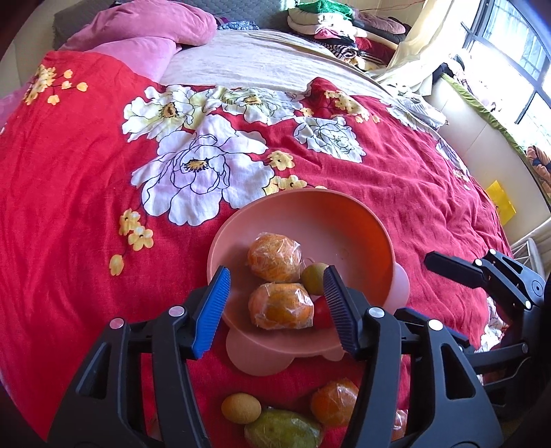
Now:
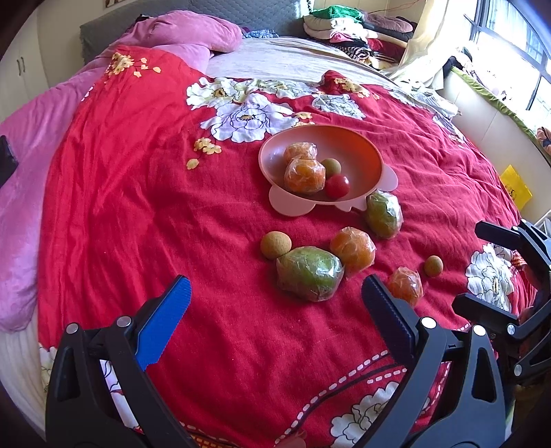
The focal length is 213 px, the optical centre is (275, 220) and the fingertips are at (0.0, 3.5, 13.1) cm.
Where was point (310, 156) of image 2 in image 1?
[290, 269]
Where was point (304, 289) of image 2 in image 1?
out of view
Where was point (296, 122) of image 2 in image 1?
[269, 178]
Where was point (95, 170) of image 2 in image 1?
[14, 262]
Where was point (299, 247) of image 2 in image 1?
[271, 416]
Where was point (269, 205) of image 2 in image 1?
[228, 360]
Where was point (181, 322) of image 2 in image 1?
out of view
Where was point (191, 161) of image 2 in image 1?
[115, 260]
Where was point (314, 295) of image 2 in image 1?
out of view
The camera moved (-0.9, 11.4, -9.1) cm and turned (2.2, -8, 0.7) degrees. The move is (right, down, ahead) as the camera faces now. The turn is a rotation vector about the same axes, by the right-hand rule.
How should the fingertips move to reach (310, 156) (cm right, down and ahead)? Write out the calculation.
In image 1: (290, 269)
Lens distortion: small
With the camera's turn undone = (290, 269) rotated by (-2.2, 8, -0.7) degrees = (321, 278)
Shift in y = 278 - 156 = 122 px
Pixels from centre = 278 - 220 = 58 px
Depth = (focal length * move down - pixels from centre * move ahead) / shift = (213 * 11.4 - 58 * (-9.1)) / 122 = (2428.2 - (-527.8)) / 122 = 2956 / 122 = 24.2 cm
Right of the camera: about 4.2 cm
Down from the camera: about -7.6 cm
From the fingertips = (right, down, depth) - fingertips = (4.2, -7.6, 24.2) - (0.0, 3.5, 13.1) = (4.2, -11.1, 11.1) cm
Between the fingers? no
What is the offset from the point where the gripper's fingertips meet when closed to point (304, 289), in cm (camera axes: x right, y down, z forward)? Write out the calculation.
In image 1: out of view, so can't triangulate
Depth: about 15.5 cm
Right of the camera: about 2.2 cm
Down from the camera: about 5.3 cm
From the fingertips = (right, down, depth) - fingertips = (2.2, 5.3, 15.5) - (0.0, 3.5, 13.1) = (2.2, 1.8, 2.4) cm
Between the fingers? no
